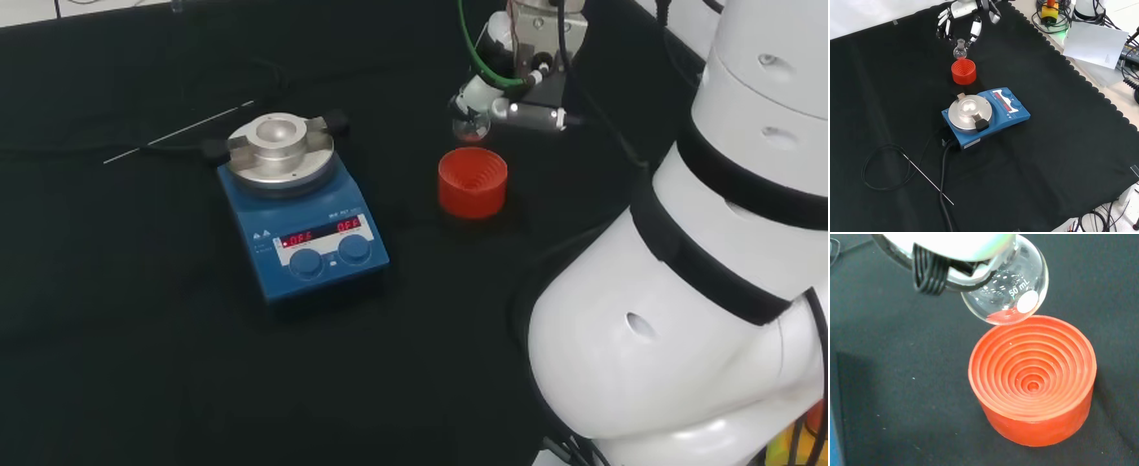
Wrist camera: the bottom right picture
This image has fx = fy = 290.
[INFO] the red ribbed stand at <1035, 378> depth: 263 millimetres.
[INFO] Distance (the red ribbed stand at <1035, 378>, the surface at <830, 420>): 178 millimetres.
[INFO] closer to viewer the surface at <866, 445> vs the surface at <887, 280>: The surface at <866, 445>.
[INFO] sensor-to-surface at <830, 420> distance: 250 millimetres.
